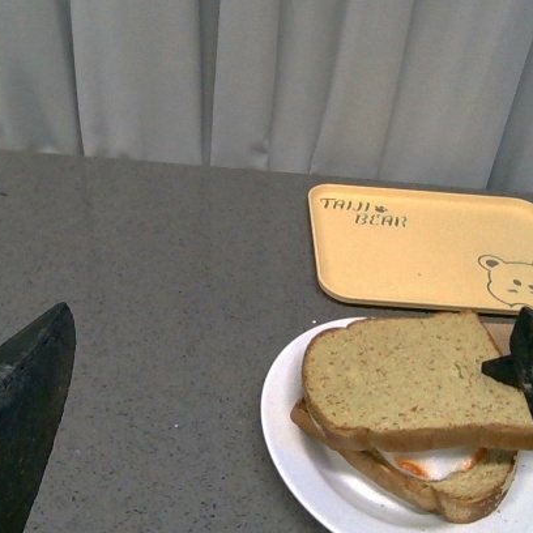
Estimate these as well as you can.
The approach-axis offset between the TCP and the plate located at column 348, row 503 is 4.6 inches.
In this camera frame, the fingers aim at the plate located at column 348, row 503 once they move down.
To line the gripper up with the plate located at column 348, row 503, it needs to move 2.3 inches right.
